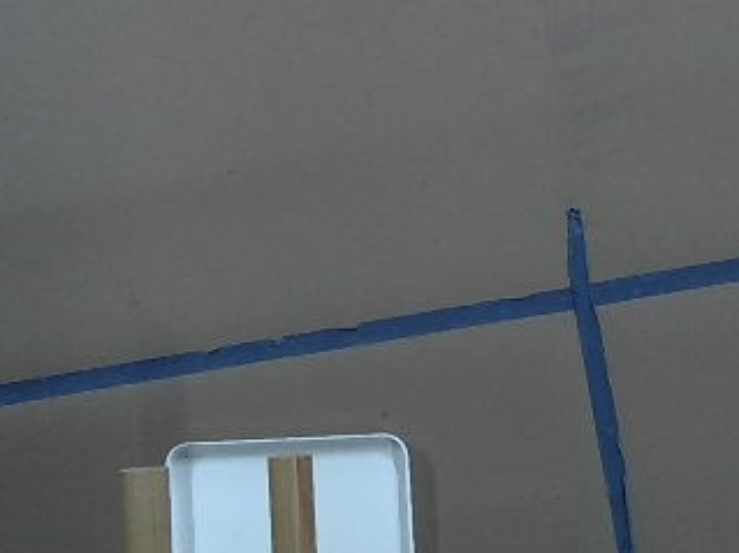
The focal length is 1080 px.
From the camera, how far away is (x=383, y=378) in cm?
46.7

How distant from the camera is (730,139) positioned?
45.7cm

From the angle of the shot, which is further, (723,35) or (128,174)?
(128,174)

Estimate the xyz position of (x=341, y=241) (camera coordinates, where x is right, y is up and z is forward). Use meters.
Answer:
(-0.012, 0.015, 0.476)

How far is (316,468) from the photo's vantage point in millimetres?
464

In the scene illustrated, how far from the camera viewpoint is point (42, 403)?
48.8 centimetres

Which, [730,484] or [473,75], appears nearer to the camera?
[730,484]

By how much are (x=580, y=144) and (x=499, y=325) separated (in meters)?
0.09

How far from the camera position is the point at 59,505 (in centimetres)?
48.2

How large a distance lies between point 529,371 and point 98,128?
0.22 meters

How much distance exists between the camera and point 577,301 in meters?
0.46

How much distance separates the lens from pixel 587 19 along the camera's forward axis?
47.2 centimetres

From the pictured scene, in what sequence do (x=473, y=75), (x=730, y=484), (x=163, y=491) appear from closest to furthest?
(x=163, y=491) → (x=730, y=484) → (x=473, y=75)

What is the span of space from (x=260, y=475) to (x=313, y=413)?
0.118 ft

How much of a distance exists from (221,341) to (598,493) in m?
0.18

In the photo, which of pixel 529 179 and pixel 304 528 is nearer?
pixel 304 528

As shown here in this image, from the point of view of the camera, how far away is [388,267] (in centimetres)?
47.2

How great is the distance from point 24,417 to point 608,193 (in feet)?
0.91

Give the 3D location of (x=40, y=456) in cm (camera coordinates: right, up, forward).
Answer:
(-14.8, -8.2, 48.5)

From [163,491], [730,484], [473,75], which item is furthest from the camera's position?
[473,75]

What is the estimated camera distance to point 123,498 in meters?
0.34

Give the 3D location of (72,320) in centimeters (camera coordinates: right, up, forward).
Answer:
(-13.4, -2.0, 49.1)

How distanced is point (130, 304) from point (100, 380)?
37 mm
